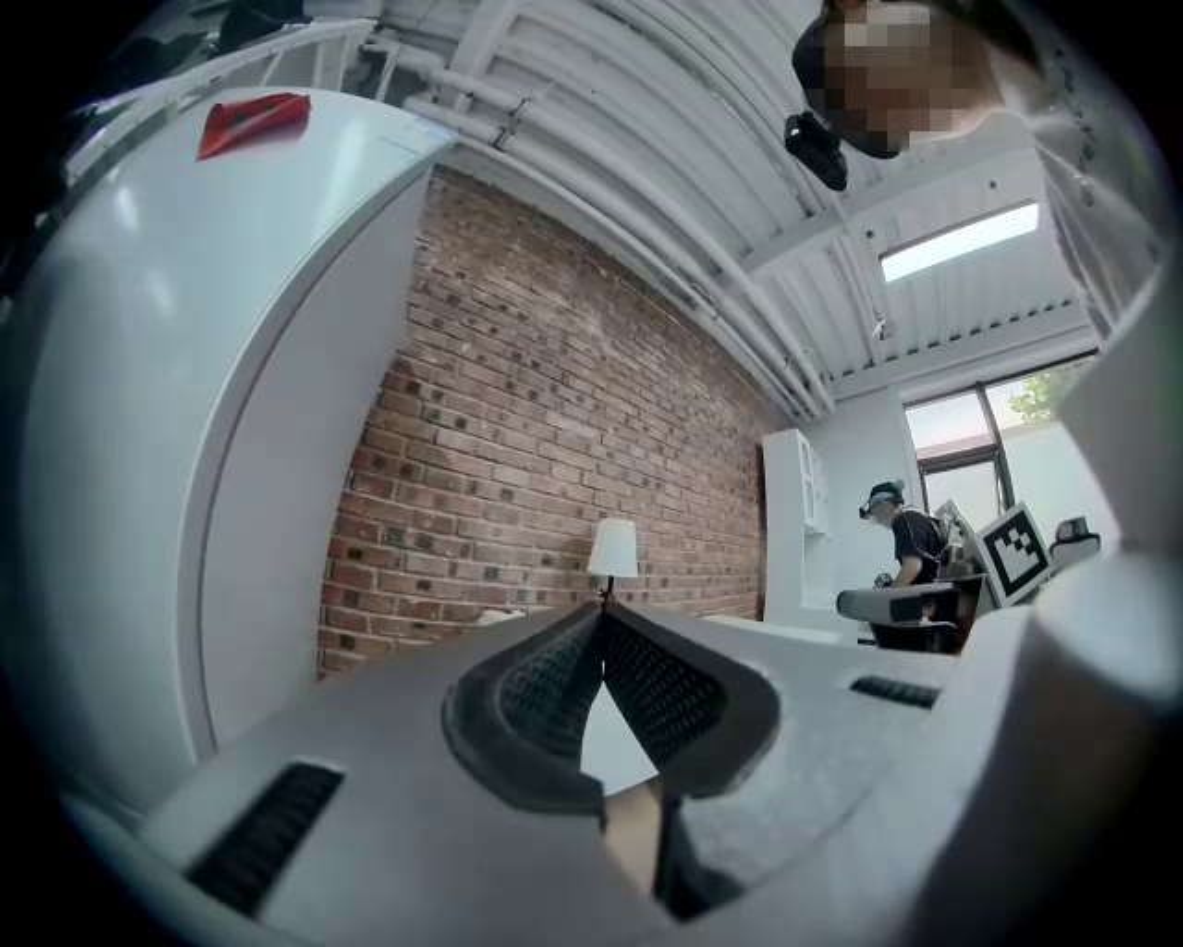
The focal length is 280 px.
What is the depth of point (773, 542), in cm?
156.7
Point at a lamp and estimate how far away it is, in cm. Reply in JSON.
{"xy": [614, 553], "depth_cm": 80.5}
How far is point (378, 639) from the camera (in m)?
0.531
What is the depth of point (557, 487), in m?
0.906
